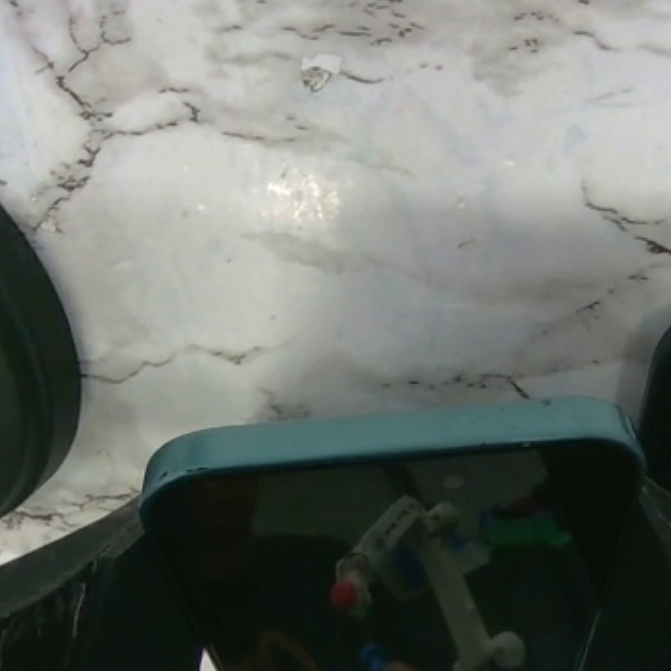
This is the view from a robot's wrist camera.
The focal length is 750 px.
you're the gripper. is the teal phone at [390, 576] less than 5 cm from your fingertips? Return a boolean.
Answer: true
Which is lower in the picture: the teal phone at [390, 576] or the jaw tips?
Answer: the teal phone at [390, 576]
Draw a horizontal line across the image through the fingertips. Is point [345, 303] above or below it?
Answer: above
